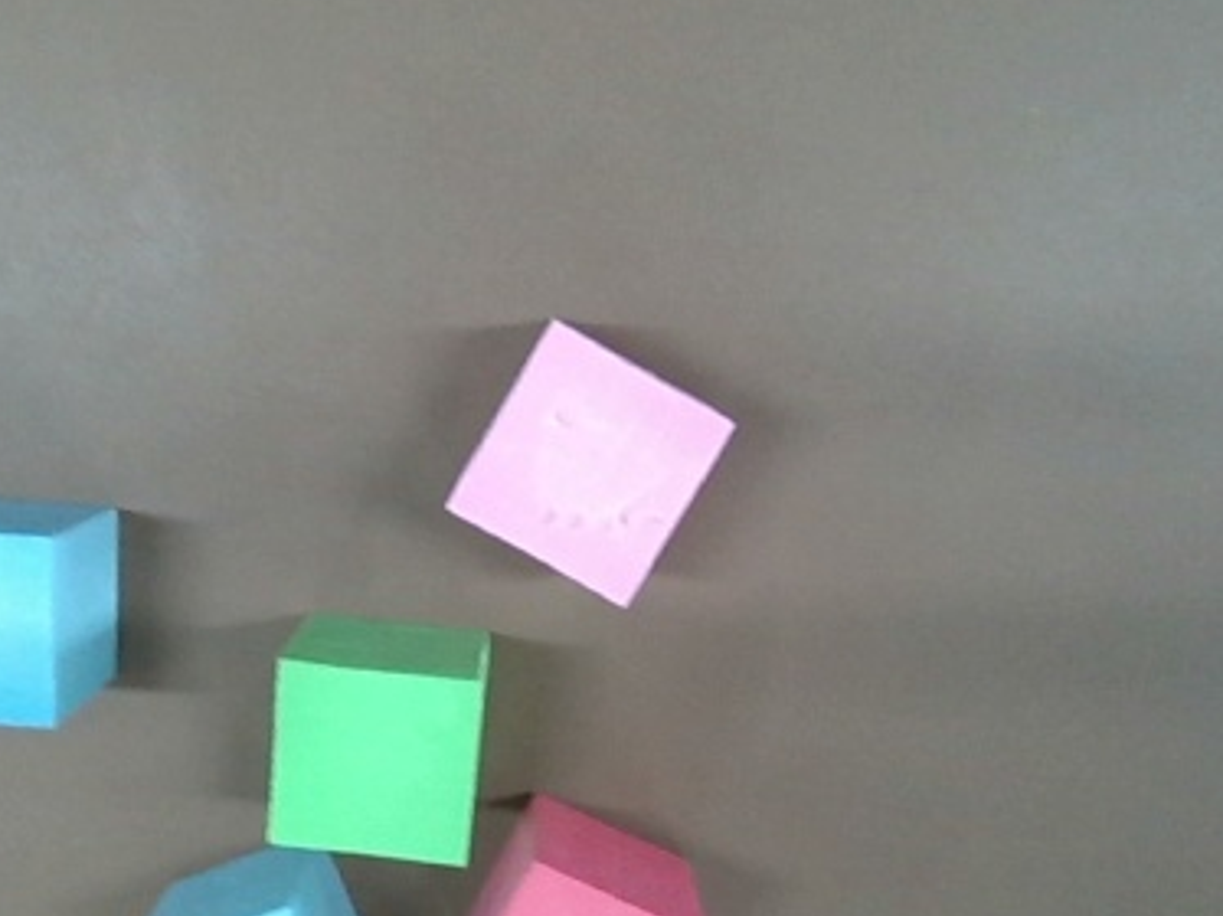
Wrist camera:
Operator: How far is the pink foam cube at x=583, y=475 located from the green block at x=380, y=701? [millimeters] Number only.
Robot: 91
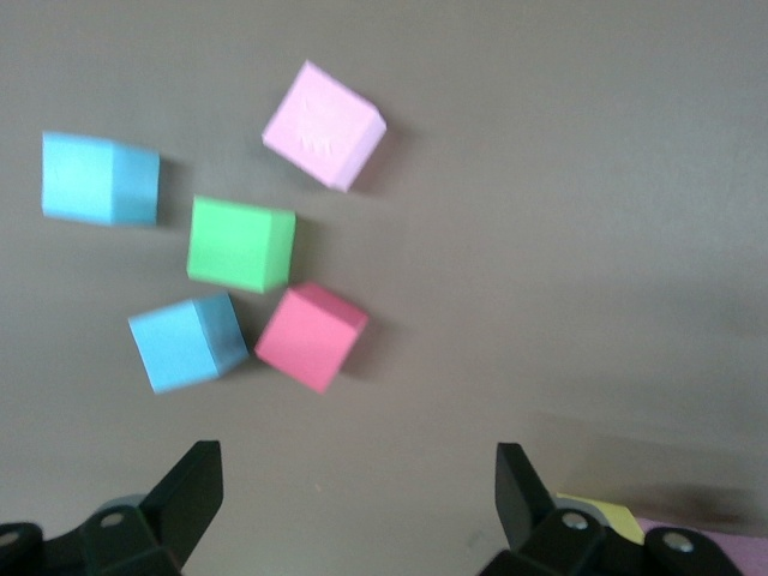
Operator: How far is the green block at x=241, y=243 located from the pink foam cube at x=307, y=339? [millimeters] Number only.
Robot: 88
